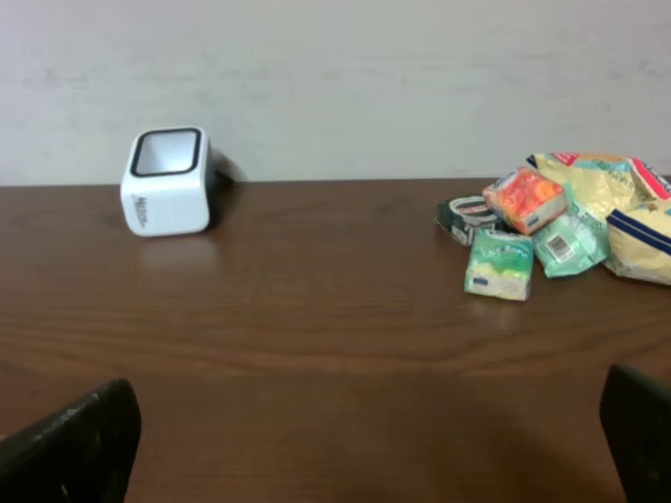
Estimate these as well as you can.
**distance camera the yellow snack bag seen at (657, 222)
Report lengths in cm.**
36.4 centimeters.

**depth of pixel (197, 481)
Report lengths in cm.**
26.1 centimeters.

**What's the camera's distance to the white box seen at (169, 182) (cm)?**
48.1 centimeters.

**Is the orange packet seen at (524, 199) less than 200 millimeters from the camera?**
No.

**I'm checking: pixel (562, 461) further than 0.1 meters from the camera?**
Yes.

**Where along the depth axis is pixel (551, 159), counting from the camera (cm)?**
46.9 centimeters.

